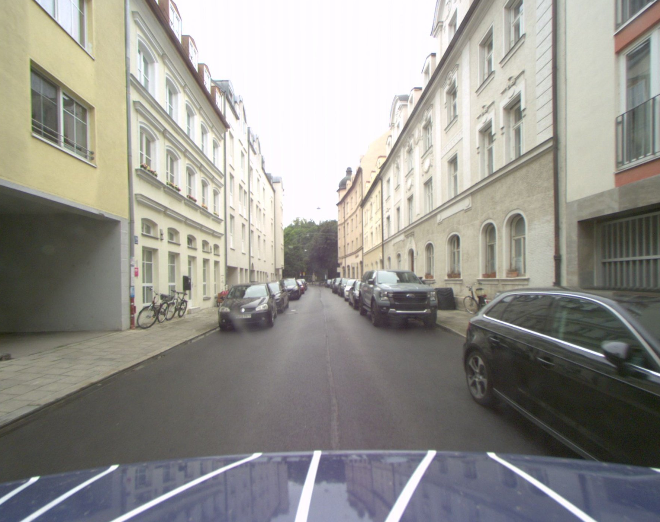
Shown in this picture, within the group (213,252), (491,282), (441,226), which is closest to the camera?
(491,282)

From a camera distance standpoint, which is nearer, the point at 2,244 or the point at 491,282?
the point at 2,244

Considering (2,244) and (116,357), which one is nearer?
(116,357)

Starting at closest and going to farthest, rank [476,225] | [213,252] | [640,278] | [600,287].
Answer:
[640,278] → [600,287] → [476,225] → [213,252]

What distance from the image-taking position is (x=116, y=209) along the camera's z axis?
925cm

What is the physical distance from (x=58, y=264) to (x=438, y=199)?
1539cm

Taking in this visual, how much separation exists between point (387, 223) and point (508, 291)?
64.2ft

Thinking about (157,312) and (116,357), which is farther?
(157,312)

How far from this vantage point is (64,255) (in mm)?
9123

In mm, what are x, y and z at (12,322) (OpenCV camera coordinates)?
(-8763, 1699, 8900)

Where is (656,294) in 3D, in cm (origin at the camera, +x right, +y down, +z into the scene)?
(625, 66, 671)

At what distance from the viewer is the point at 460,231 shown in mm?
14456

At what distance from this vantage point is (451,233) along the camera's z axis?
1547cm

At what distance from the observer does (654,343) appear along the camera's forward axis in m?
2.98

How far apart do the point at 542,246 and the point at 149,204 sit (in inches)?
461

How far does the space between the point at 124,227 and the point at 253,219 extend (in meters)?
20.2

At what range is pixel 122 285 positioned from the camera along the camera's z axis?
9.36m

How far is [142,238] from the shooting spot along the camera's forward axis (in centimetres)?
1066

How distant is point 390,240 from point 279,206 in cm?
1992

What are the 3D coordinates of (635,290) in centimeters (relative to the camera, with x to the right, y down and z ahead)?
(619, 61, 709)

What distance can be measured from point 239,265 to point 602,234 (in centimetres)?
2024

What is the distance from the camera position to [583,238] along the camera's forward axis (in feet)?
25.9

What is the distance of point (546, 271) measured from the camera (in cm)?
903
